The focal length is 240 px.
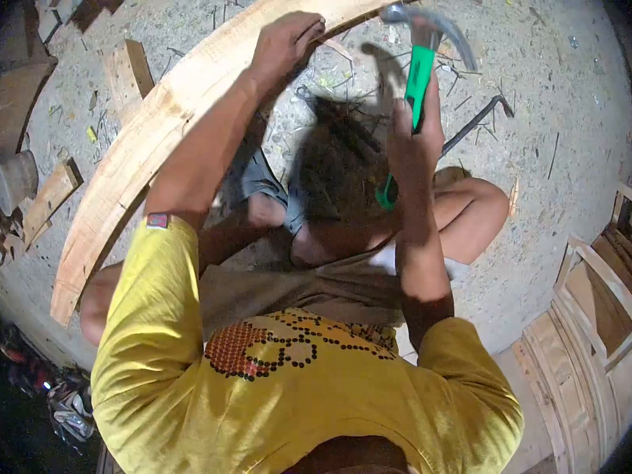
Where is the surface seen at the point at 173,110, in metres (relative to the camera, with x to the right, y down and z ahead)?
(-0.265, -0.235, 0.349)

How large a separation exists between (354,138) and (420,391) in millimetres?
486

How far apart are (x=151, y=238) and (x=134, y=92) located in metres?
0.39

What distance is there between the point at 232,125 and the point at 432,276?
360mm

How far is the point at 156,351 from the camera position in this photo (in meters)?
0.15

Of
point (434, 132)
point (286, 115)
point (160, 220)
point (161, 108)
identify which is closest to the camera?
point (160, 220)

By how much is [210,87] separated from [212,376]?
0.43m

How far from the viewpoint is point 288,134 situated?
0.49 meters

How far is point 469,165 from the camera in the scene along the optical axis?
551mm

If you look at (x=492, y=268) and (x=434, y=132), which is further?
(x=492, y=268)

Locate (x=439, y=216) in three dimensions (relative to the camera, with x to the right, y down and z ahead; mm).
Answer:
(231, -37, 409)

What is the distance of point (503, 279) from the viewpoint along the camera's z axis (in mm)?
816

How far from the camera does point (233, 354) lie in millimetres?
217

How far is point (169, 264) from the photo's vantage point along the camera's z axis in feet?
0.65

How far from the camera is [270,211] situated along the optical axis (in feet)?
1.60

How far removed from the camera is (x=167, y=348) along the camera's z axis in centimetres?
16.2

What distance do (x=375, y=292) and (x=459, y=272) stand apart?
0.52m

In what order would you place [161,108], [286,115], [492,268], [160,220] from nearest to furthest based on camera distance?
[160,220], [161,108], [286,115], [492,268]

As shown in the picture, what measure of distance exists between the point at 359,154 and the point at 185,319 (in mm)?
464

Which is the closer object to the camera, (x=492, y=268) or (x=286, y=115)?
(x=286, y=115)

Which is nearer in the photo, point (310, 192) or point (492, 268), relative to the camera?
point (310, 192)

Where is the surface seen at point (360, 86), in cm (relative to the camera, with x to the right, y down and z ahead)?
(9.8, -32.5, 44.4)

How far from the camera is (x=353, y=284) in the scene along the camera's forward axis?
1.459 feet
